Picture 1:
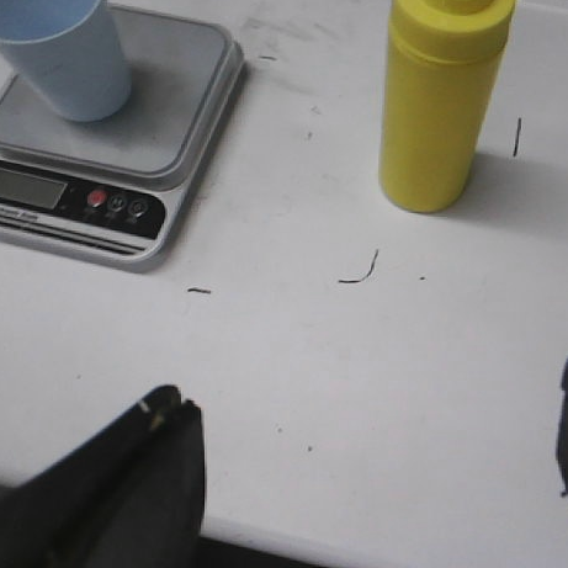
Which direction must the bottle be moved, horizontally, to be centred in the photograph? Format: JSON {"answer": "left"}
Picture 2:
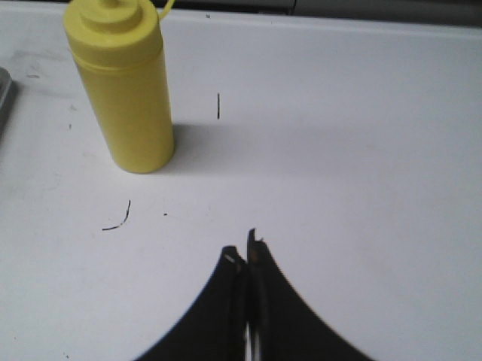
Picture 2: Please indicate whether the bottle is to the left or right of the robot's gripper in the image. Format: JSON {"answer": "left"}
